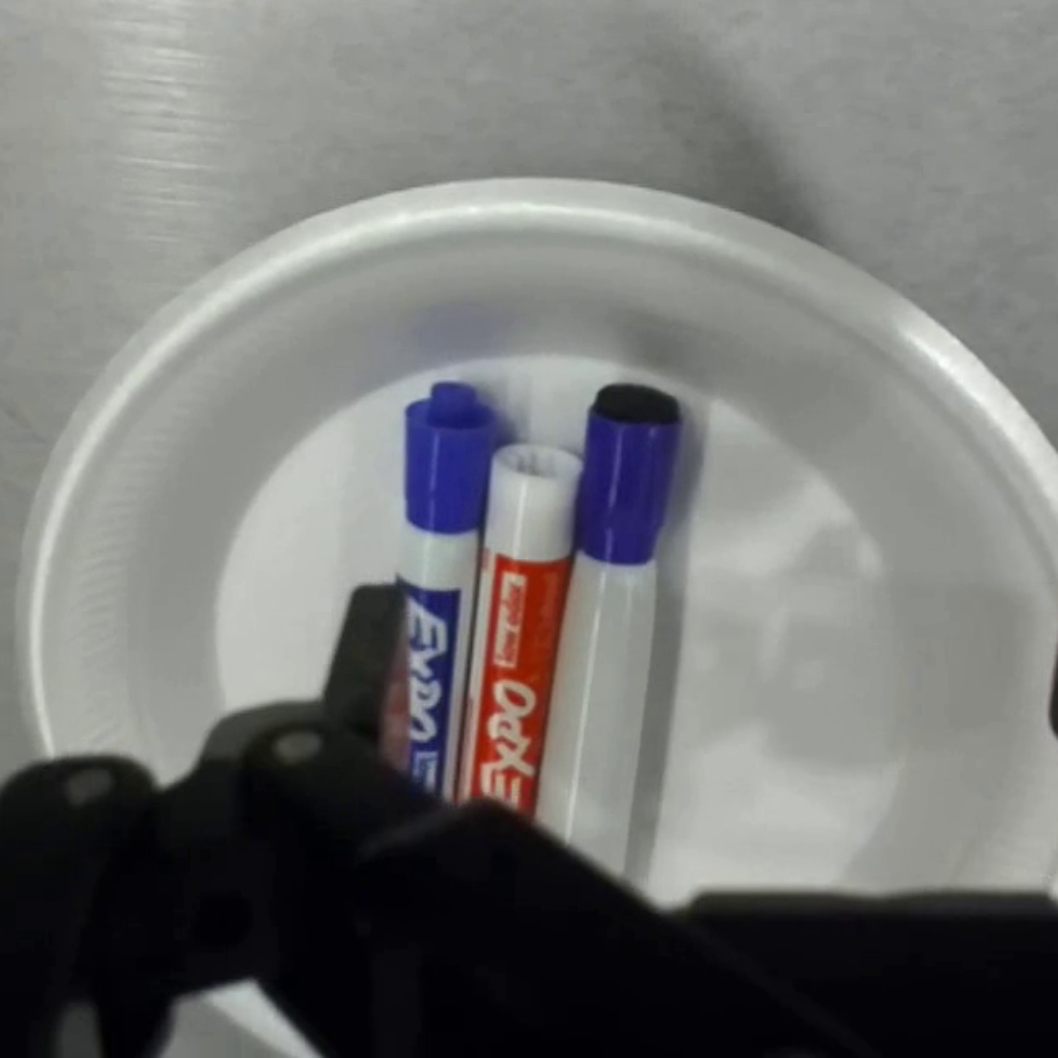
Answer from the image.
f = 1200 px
longest extent of the dark blue cap = 3 centimeters
the white plate at (x=130, y=371)–the dark blue cap at (x=627, y=487) distance = 10 centimeters
